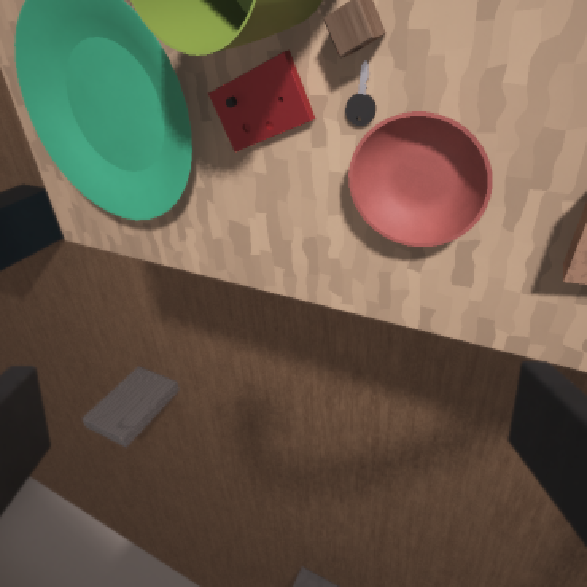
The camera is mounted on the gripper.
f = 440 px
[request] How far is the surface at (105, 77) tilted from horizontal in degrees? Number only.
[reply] 0
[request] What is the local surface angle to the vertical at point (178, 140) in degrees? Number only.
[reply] 65
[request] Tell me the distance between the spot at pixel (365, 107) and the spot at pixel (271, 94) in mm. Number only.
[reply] 80
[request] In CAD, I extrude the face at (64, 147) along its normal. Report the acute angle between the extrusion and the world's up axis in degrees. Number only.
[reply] 25
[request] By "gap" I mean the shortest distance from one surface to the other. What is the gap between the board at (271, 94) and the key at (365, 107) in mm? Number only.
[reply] 28
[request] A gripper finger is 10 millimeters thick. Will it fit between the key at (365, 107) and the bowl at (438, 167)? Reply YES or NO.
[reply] YES
